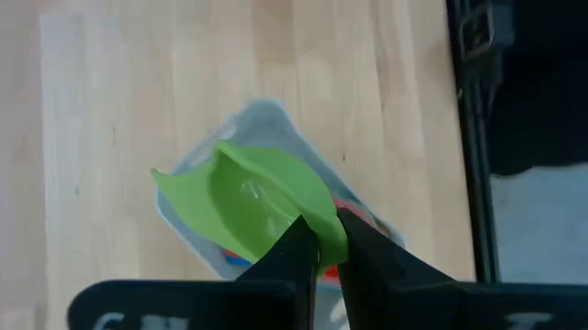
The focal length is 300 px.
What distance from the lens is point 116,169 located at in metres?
0.339

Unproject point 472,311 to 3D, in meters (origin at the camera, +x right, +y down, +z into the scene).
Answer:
(0.021, 0.017, 0.036)

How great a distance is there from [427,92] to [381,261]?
380mm

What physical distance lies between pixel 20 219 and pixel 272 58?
33.9cm

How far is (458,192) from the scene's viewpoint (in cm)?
38.1

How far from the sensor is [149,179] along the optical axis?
1.122 feet

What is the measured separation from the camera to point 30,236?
0.322 m

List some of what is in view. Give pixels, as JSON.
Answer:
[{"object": "green measuring cup", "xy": [249, 202]}]

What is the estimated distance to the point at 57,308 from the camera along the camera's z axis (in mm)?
318

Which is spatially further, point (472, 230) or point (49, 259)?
point (472, 230)

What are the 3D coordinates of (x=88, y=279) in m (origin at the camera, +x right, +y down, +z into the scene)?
(-0.229, 0.123, 0.324)

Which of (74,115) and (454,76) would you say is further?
(454,76)

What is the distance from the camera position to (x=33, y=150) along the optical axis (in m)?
0.331

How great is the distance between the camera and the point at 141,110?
349mm

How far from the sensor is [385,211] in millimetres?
369

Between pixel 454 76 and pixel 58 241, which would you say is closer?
pixel 58 241

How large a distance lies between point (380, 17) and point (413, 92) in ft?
0.360

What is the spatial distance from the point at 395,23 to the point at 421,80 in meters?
0.085
